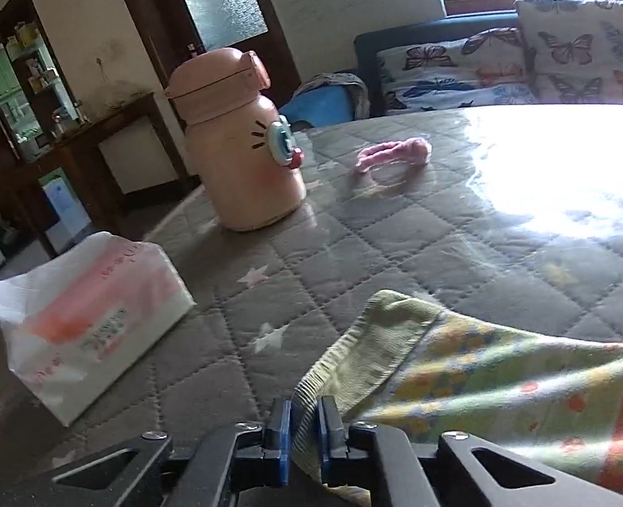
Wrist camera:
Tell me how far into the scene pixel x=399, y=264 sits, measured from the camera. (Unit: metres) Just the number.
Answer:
0.259
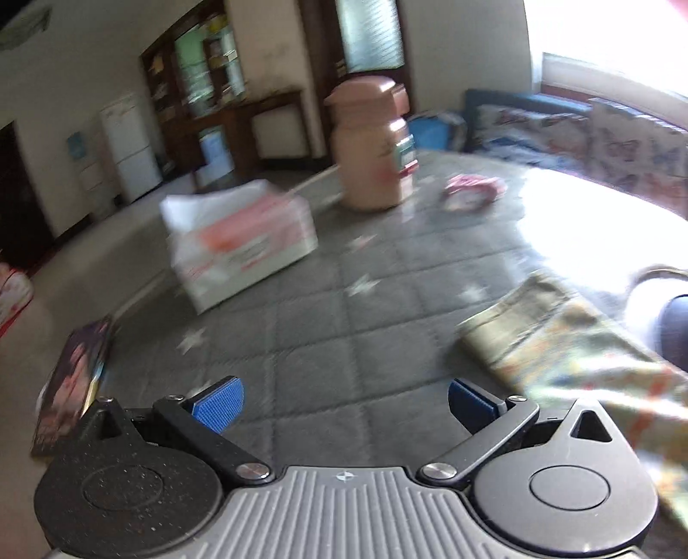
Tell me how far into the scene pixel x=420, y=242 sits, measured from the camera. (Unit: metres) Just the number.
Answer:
0.306
